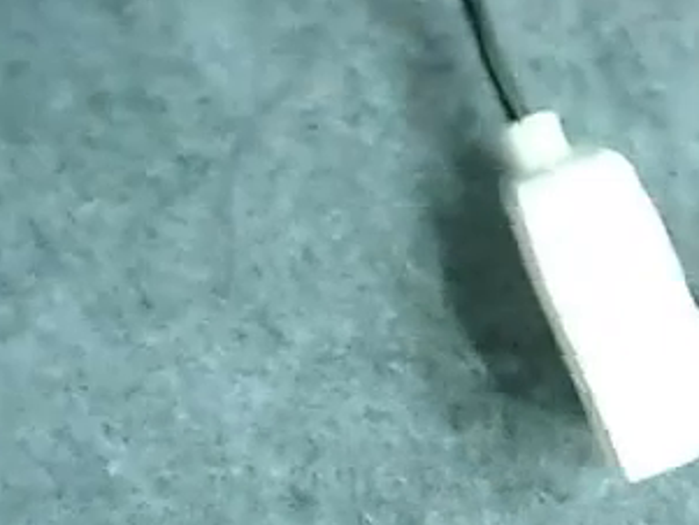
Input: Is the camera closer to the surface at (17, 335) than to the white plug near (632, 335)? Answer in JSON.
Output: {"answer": false}
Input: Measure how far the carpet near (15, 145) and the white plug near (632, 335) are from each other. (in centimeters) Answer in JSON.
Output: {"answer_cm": 10.2}
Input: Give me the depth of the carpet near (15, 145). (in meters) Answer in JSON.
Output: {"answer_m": 0.178}
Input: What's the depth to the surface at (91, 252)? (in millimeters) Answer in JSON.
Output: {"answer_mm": 181}
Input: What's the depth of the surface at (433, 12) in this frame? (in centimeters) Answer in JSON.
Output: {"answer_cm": 17.1}
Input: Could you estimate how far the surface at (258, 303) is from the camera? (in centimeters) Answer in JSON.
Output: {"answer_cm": 18.2}
